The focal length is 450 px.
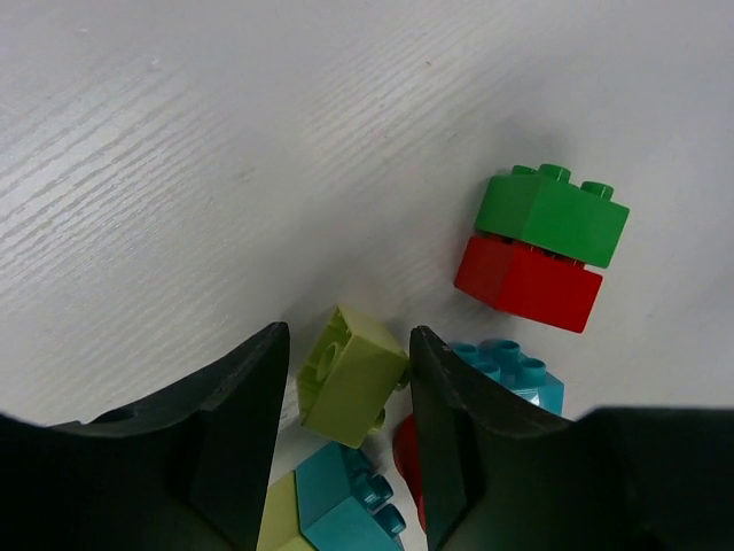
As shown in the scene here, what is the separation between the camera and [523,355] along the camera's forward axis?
0.525 feet

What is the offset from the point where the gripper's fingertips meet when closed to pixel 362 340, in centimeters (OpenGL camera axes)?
(0.6, 0.1, 2.5)

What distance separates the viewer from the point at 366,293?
15.2 centimetres

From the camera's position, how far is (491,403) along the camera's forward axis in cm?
8.2

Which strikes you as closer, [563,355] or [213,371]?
[213,371]

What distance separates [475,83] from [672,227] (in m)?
0.097

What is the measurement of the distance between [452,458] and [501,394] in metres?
0.019

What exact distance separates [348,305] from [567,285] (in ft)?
0.225

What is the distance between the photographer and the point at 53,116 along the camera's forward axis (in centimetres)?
12.3

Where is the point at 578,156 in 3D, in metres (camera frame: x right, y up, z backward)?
(0.076, 0.044, -0.156)

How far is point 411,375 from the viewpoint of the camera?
0.137m

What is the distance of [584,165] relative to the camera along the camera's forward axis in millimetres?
157

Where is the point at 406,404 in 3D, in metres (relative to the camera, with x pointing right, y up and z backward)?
(0.016, -0.045, -0.166)

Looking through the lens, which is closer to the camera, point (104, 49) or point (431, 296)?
point (104, 49)

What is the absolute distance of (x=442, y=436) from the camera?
0.086 m

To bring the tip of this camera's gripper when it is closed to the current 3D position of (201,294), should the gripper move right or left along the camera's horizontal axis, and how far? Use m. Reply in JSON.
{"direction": "left", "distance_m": 0.046}

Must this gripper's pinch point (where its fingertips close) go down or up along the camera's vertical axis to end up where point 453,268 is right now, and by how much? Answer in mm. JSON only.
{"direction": "up", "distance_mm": 22}

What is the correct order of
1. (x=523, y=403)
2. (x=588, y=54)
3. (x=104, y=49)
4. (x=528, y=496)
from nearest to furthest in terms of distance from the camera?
(x=528, y=496)
(x=523, y=403)
(x=104, y=49)
(x=588, y=54)

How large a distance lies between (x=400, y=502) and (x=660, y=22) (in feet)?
0.643

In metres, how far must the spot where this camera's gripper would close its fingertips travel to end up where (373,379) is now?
0.025

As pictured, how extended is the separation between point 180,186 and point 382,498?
11.6cm

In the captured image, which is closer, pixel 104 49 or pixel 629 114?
pixel 104 49

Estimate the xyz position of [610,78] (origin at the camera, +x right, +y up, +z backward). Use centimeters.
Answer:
(8.5, 7.0, -15.2)

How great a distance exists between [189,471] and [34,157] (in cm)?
10.7

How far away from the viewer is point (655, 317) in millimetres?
179

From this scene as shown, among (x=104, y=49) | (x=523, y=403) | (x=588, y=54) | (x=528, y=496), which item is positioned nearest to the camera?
(x=528, y=496)

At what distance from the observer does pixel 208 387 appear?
0.091 m
